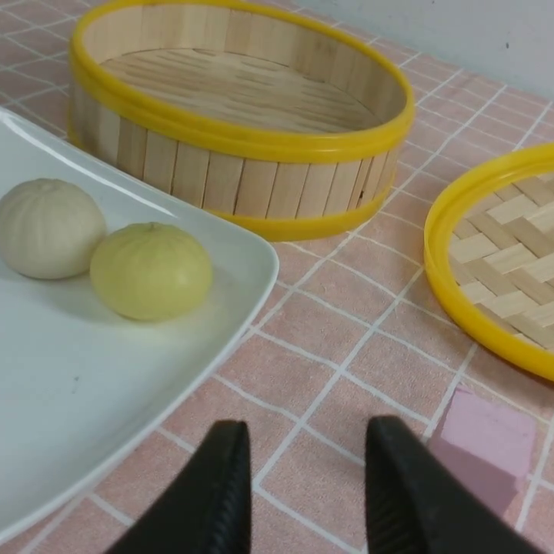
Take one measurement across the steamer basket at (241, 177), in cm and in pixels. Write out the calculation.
Real size: about 21.9 cm
Edges: (75, 32), (394, 174)
Apparent size = sqrt((394 - 75)^2 + (174 - 32)^2) = 349 px
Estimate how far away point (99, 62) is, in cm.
48.0
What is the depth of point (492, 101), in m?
0.665
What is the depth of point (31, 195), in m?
0.330
